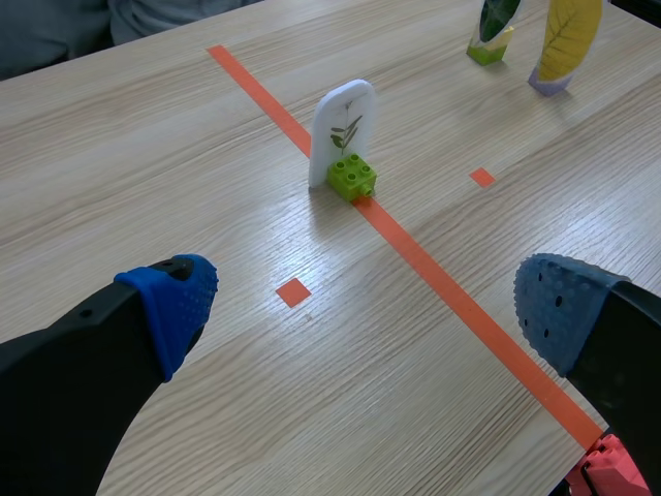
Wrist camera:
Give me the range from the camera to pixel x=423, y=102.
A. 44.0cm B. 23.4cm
A.
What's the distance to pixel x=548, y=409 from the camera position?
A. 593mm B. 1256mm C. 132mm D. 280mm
D.
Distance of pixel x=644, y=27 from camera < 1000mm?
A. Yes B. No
A.
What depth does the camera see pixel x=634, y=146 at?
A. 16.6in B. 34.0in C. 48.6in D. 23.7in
A.
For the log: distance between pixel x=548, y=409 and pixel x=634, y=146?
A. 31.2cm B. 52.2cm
A.
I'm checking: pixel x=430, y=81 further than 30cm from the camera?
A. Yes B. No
A.
